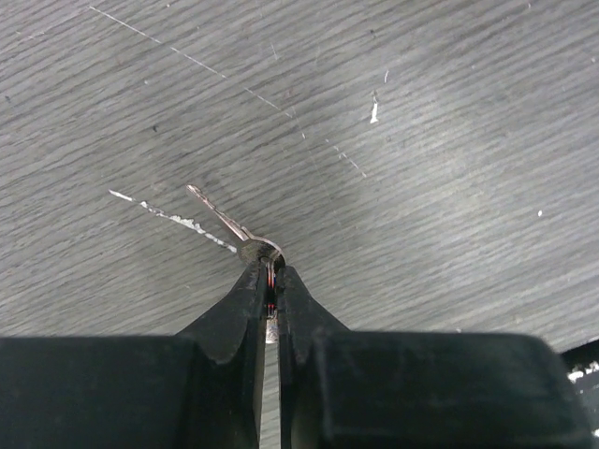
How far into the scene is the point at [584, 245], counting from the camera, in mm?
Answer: 156 millimetres
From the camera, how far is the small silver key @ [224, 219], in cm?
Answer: 14.7 centimetres
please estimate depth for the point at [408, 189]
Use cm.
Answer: 14.8 centimetres
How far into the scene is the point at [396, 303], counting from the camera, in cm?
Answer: 15.7 centimetres
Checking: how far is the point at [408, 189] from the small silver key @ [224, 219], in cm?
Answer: 6.8 centimetres
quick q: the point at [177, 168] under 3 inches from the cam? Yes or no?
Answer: no
